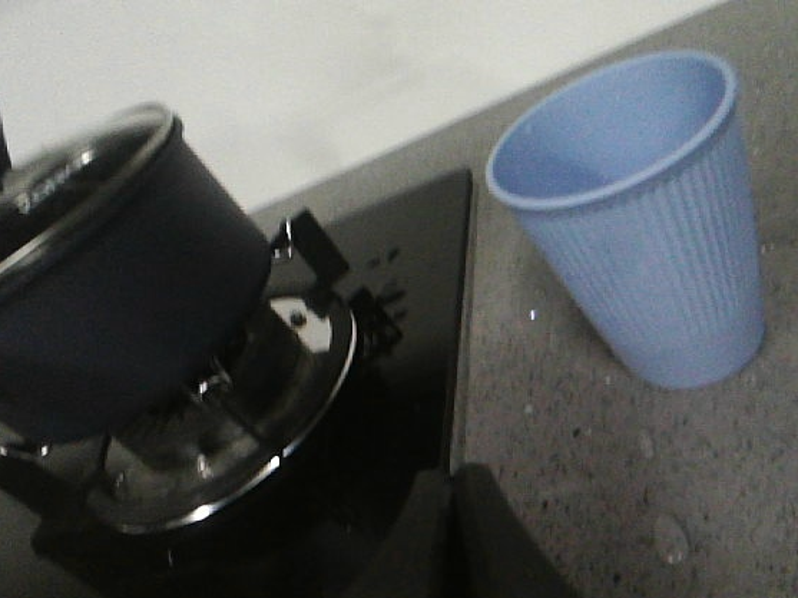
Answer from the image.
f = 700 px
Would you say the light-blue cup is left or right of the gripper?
Hmm, right.
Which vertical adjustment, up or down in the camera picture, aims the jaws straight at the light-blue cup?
Up, toward the light-blue cup.
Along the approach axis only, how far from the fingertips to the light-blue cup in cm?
9.9 centimeters in the pointing direction.
